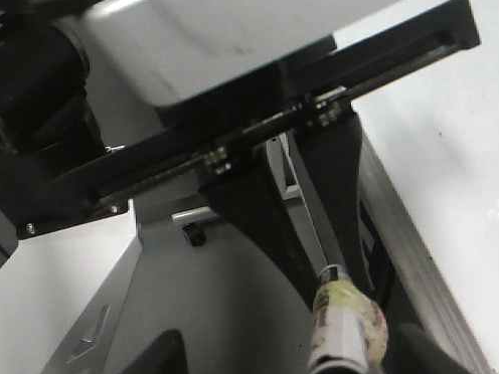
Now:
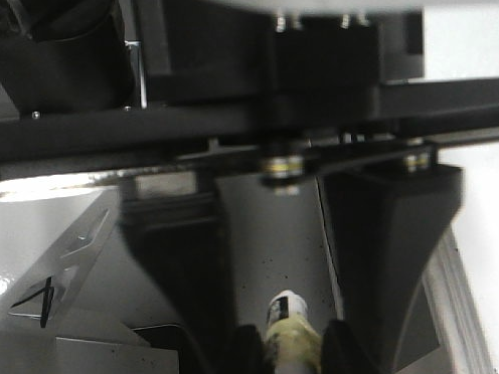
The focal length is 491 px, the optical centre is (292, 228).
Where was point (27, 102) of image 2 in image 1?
[21, 215]
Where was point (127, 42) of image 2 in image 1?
[108, 145]
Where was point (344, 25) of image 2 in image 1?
moved
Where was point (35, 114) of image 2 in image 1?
[29, 226]
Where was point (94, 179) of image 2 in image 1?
moved
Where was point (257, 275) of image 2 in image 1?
[288, 365]
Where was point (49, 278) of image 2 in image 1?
out of view
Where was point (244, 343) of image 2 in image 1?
on the gripper
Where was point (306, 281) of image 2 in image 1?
hidden
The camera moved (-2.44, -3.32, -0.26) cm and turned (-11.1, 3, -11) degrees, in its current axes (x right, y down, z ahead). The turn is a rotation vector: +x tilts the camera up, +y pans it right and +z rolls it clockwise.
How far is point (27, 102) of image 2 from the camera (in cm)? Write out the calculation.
Match in image 1: (21, 215)
Lens distortion: small
Corrected for the turn = (21, 215) rotated by (11.1, -3, 11) degrees = (-6, 58)
Disparity in y = 58 - 102 = -44 px
Pixels from centre = 58 - 228 = -170 px
Depth = (focal length * move down - pixels from centre * move ahead) / disparity = (491 * (-3.32) - (-170) * (-0.26)) / (-44) = (-1630.12 - 44.2) / (-44) = -1674.32 / (-44) = 38.1 cm
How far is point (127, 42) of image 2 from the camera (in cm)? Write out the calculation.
Match in image 1: (108, 145)
Lens distortion: small
Corrected for the turn = (108, 145) rotated by (11.1, -3, 11) degrees = (96, 0)
Disparity in y = 0 - 42 = -42 px
Pixels from centre = 0 - 228 = -228 px
Depth = (focal length * move down - pixels from centre * move ahead) / disparity = (491 * (-3.32) - (-228) * (-0.26)) / (-42) = (-1630.12 - 59.28) / (-42) = -1689.4 / (-42) = 40.2 cm
